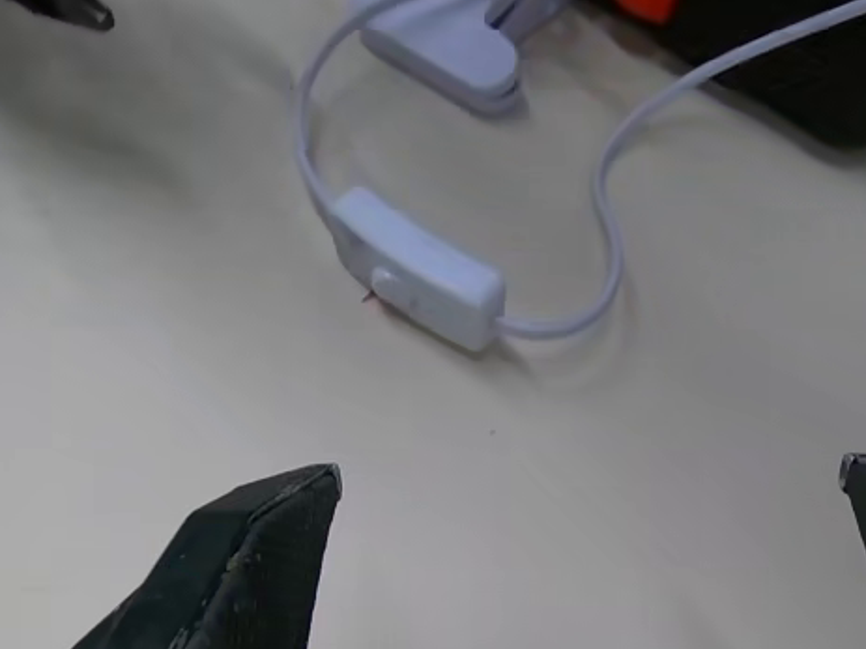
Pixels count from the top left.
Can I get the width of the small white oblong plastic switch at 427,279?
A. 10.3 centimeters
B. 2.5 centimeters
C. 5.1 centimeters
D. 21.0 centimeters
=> B
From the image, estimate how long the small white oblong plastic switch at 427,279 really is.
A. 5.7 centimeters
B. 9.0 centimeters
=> A
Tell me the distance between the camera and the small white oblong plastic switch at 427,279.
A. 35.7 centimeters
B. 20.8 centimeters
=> B
